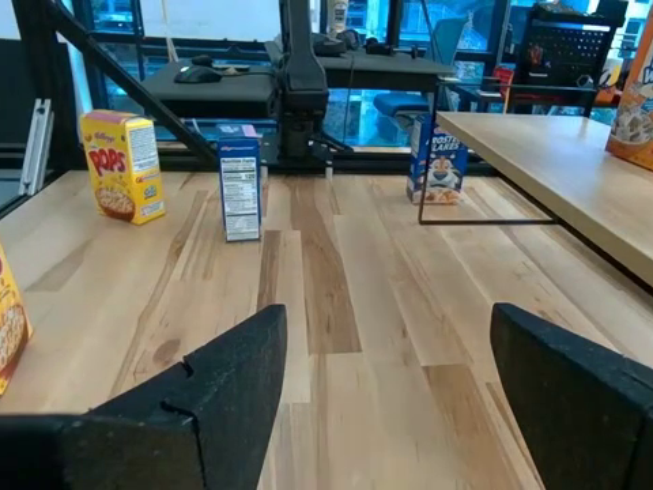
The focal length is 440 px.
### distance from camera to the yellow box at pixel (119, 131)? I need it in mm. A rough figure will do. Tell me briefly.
488 mm from the camera.

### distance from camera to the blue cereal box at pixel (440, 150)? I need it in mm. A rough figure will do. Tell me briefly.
616 mm from the camera.

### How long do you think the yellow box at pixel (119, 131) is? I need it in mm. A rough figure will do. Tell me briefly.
Maybe 129 mm.

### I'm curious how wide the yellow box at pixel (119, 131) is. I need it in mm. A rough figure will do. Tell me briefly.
Roughly 83 mm.

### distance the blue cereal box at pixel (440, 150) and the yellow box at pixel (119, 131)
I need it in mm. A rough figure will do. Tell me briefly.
Roughly 404 mm.

